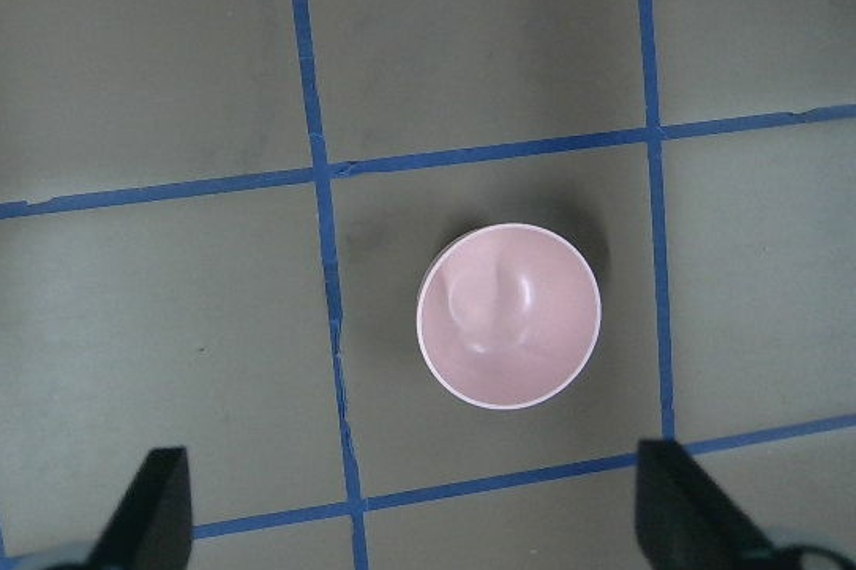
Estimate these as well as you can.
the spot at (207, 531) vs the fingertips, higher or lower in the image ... lower
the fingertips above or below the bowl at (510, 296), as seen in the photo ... below
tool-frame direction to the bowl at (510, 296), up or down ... down
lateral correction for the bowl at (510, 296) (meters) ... right: 0.094
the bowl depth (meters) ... 0.510
